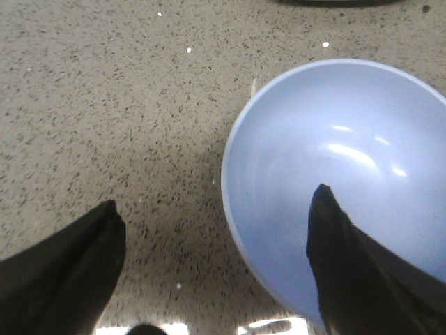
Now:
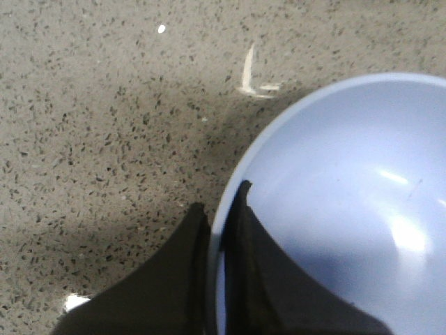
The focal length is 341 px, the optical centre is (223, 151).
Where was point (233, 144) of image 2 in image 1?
hidden
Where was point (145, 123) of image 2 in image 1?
[179, 112]
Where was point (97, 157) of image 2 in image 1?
[148, 135]
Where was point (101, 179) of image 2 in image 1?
[151, 149]
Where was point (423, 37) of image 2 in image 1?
[374, 45]
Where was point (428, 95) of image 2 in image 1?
[363, 74]
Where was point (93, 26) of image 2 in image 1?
[142, 51]
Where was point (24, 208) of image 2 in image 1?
[101, 169]
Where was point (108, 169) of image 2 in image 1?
[156, 143]
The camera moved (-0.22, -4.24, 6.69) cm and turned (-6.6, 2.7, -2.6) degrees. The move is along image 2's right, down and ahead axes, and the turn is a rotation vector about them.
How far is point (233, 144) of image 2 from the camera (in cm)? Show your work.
Match in image 1: hidden, so can't triangulate
Depth by eye: about 16.4 cm
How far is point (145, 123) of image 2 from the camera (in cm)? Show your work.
Match in image 1: (179, 112)
Lens distortion: small
With the camera's turn undone = (179, 112) rotated by (6.6, -2.7, 2.6) degrees = (164, 69)
Disparity in y = 69 - 123 = -54 px
Pixels from centre = 69 - 151 = -82 px
Depth = (focal length * move down - pixels from centre * move ahead) / disparity = (341 * (-4.24) - (-82) * 6.69) / (-54) = (-1445.84 - (-548.58)) / (-54) = -897.26 / (-54) = 16.6 cm
